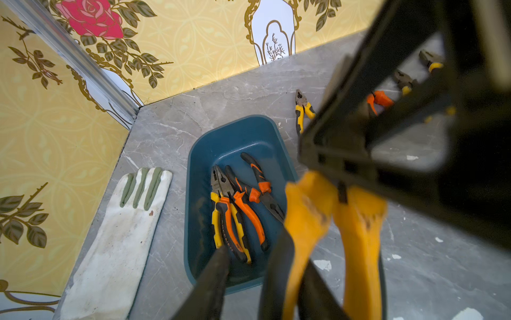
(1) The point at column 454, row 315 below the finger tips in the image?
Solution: yes
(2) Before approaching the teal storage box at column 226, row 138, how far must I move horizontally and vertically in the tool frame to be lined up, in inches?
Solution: left: 2.4; down: 1.7
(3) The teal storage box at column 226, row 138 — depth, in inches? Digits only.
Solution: 13.8
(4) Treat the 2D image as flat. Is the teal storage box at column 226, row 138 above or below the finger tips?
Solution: above
